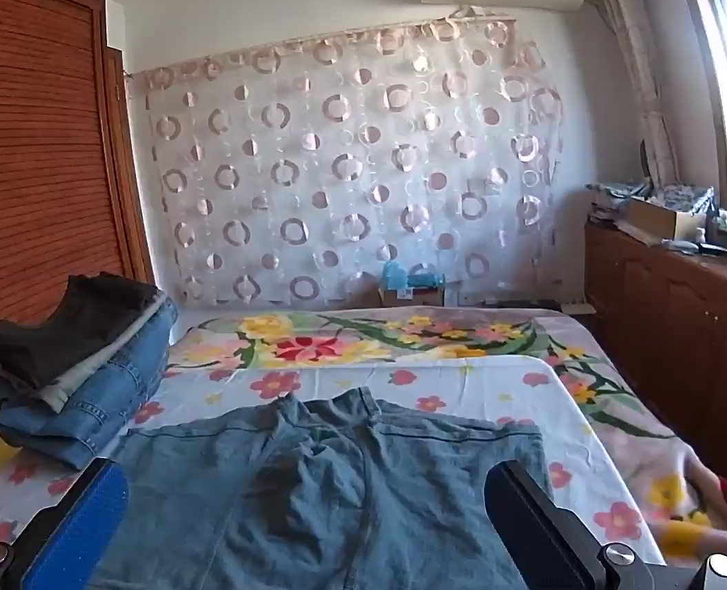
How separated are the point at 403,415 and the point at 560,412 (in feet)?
0.47

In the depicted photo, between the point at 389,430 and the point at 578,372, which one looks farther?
the point at 578,372

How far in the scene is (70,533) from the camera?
66mm

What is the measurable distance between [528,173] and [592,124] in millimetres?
486

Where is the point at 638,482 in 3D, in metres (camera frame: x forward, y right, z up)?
(0.572, 0.462, -0.282)

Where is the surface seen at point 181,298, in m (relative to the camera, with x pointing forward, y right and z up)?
(2.381, -1.029, -0.007)

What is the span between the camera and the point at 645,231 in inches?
63.89

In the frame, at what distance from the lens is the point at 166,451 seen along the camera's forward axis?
341 mm

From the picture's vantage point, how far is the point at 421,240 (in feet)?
7.23

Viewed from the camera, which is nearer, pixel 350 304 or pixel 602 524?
pixel 602 524

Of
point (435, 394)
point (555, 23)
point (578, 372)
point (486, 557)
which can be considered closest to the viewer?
point (486, 557)

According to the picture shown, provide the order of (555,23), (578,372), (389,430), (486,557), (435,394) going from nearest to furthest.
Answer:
(486,557) < (389,430) < (435,394) < (578,372) < (555,23)

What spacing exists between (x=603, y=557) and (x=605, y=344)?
2216 millimetres

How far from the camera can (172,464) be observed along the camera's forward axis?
322 mm

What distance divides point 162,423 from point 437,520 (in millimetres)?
297

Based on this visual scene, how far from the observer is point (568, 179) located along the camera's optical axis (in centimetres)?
204.4

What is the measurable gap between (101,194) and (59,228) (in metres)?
0.24

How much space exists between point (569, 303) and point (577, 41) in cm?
140.6

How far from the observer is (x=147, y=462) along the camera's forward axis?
0.33m

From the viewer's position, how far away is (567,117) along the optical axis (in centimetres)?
196.7

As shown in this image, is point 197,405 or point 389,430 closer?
point 389,430

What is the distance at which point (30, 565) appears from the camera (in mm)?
51

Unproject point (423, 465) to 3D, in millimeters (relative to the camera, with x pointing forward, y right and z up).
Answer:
(297, 45, -119)
